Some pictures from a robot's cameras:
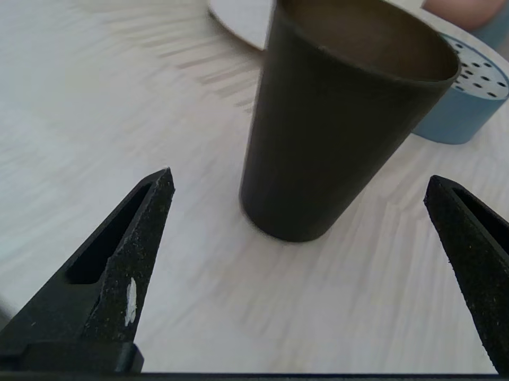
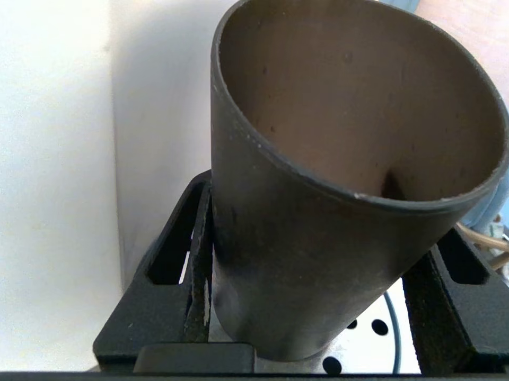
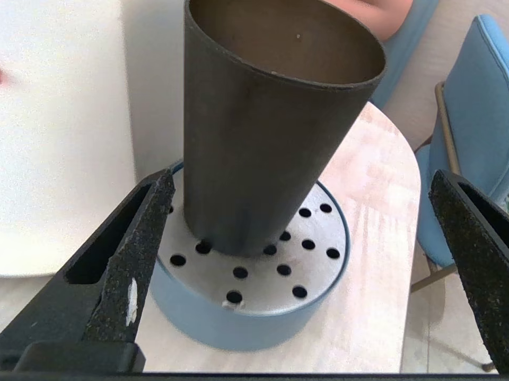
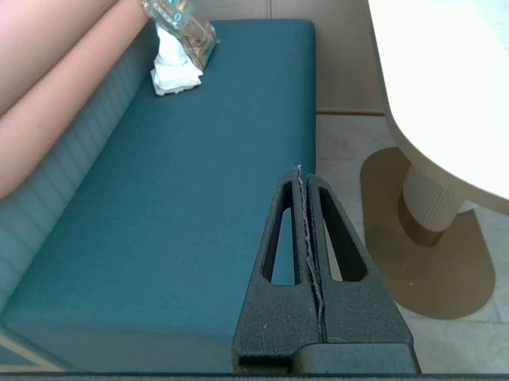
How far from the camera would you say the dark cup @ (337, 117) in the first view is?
133 mm

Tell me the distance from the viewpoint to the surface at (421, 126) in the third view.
1156 mm

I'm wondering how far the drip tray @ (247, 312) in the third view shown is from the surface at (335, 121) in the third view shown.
105 mm

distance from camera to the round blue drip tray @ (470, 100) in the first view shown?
281 mm

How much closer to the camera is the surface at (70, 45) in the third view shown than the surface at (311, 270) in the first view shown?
70 mm

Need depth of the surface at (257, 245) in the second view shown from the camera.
110 mm

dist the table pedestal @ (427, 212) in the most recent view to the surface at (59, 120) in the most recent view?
984 mm

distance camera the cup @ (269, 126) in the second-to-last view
126 mm

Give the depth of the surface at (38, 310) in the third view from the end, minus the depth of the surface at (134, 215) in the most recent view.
-594 mm

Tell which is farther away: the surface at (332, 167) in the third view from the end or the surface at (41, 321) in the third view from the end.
the surface at (332, 167) in the third view from the end

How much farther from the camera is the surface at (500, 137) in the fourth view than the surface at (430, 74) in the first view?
215 mm

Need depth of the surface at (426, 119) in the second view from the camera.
138 mm

